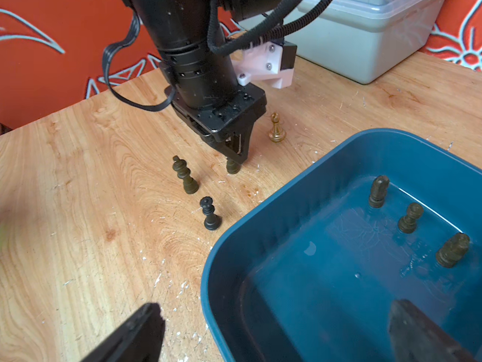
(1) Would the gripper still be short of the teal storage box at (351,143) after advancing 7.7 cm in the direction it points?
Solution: yes
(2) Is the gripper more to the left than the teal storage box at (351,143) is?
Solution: yes
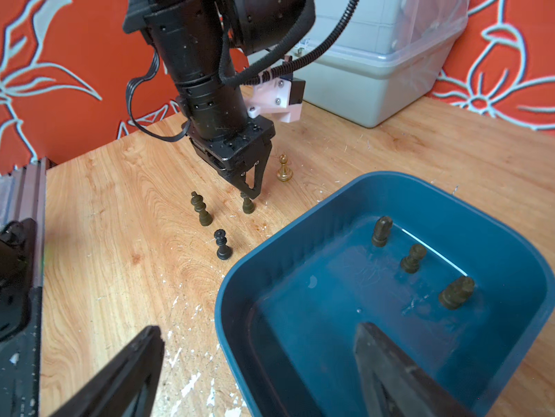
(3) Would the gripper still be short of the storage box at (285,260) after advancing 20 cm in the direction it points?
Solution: no
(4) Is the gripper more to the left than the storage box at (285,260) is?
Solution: yes
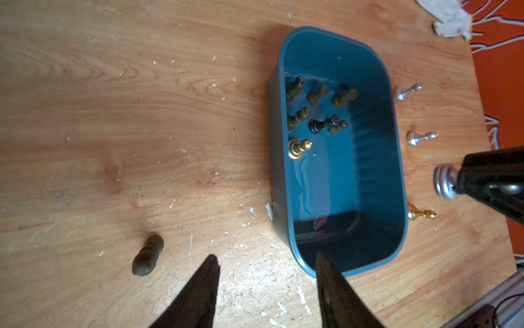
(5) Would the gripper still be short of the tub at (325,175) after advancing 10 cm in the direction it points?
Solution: yes
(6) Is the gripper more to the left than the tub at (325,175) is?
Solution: yes
